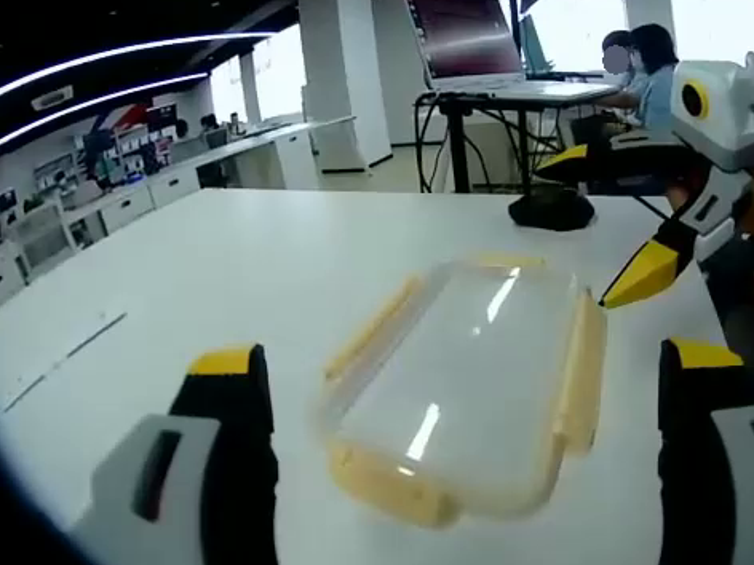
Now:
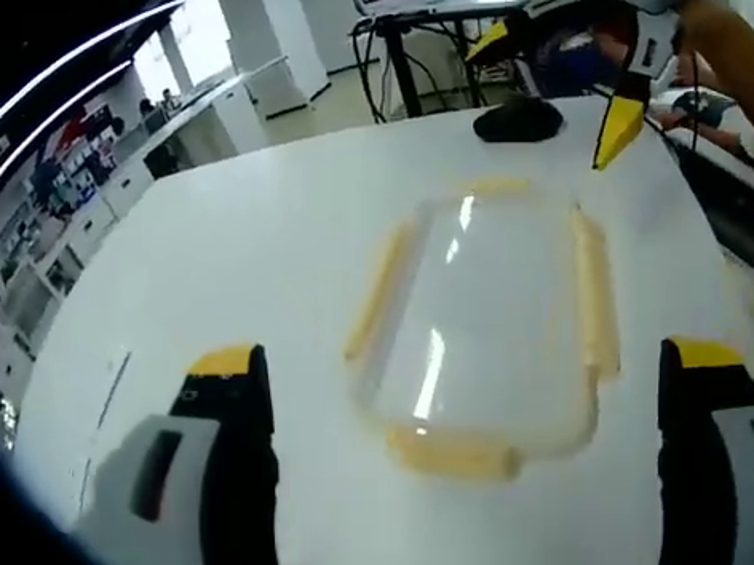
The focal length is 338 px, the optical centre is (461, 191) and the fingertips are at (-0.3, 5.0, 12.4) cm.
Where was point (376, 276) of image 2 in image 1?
[378, 312]
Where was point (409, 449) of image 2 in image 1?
[356, 470]
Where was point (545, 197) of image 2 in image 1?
[558, 278]
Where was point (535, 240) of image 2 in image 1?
[538, 314]
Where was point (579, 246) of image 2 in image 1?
[577, 326]
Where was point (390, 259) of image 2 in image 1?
[396, 304]
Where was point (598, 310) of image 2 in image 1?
[580, 384]
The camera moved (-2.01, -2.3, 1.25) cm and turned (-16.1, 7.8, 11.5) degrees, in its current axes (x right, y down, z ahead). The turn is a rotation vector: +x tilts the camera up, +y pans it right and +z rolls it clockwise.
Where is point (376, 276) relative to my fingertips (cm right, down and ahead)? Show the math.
Match in image 1: (378, 312)
Lens distortion: too large to triangulate
Estimated depth: about 22.8 cm
Right of the camera: about -6.1 cm
Down from the camera: about 6.1 cm
Offset = (right, down, depth) - fingertips = (-6.1, 6.1, 22.8) - (-0.3, 5.0, 12.4) = (-5.8, 1.1, 10.4) cm
If I closed now, would that point be between the fingertips? no
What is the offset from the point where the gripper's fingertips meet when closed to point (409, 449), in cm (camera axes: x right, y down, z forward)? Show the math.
Match in image 1: (356, 470)
Lens distortion: too large to triangulate
Estimated depth: about 13.4 cm
Right of the camera: about -2.7 cm
Down from the camera: about 13.2 cm
Offset = (right, down, depth) - fingertips = (-2.7, 13.2, 13.4) - (-0.3, 5.0, 12.4) = (-2.4, 8.2, 1.0) cm
If I closed now, would that point be between the fingertips? no
